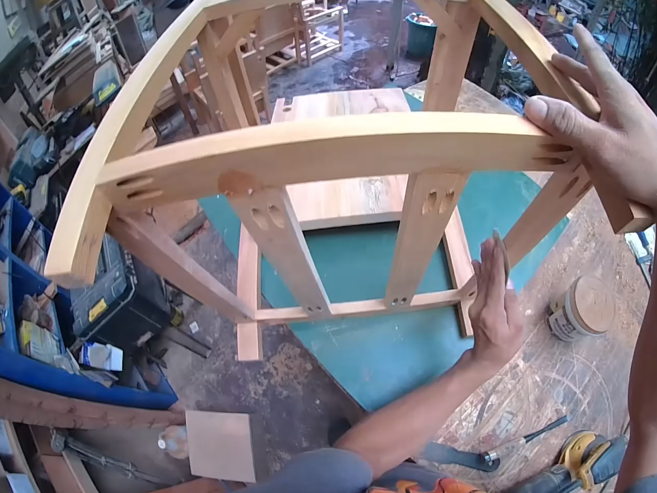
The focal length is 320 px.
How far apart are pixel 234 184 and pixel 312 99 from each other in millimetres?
730

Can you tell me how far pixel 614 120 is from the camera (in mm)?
127

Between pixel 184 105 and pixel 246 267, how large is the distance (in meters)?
2.128

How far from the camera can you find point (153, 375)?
1322mm

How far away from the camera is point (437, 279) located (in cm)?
59.5

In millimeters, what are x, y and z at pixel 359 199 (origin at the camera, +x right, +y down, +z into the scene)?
(57, -89, 592)

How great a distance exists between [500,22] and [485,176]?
1.353 ft

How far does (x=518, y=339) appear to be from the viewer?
331mm

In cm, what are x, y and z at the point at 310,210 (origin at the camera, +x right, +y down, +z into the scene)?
(-3.4, -6.6, 58.3)

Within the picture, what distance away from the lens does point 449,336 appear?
1.795 feet

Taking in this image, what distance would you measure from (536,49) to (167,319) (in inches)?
52.36

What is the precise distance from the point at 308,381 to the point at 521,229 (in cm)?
124.6

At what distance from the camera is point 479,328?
1.154ft

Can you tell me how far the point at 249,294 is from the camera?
57.5 centimetres

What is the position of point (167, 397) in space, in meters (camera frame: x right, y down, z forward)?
(-0.811, 0.697, 1.265)

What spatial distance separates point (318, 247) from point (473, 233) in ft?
1.109

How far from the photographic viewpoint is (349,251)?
60.2 cm

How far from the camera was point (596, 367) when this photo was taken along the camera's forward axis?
0.482 metres
